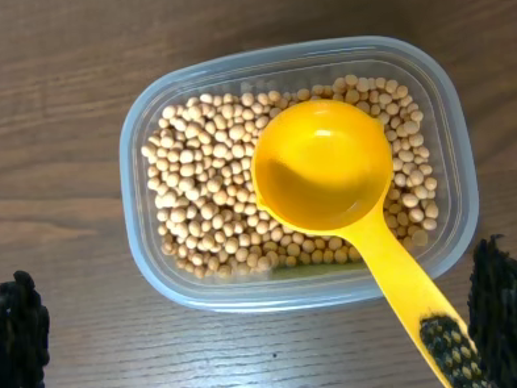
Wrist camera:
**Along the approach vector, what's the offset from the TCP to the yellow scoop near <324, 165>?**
4.7 in

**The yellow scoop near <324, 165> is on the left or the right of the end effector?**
right

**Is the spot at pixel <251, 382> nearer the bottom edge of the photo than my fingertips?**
yes

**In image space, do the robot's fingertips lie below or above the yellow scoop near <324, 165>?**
below

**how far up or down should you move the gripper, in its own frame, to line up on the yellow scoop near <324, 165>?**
down by 0.9 in

